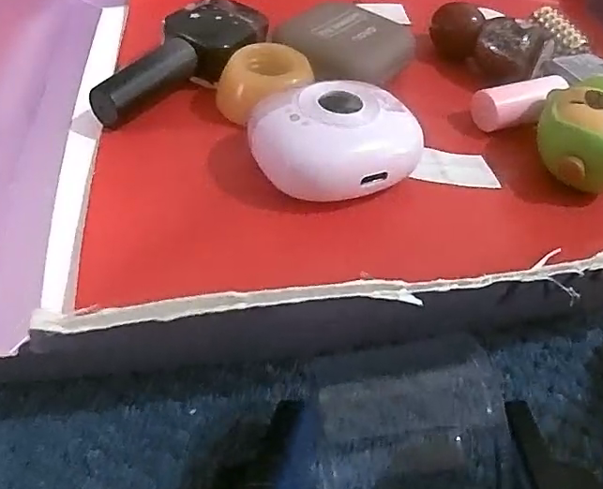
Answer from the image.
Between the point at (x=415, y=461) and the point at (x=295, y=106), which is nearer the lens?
The point at (x=415, y=461)
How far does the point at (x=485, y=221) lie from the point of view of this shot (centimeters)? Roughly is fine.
18 centimeters
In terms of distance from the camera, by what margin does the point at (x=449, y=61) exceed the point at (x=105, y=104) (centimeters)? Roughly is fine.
6 centimeters
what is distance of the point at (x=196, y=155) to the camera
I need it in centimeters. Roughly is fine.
19 centimeters
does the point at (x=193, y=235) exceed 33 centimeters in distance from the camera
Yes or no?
No
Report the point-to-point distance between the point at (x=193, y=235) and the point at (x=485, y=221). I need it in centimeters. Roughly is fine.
9 centimeters
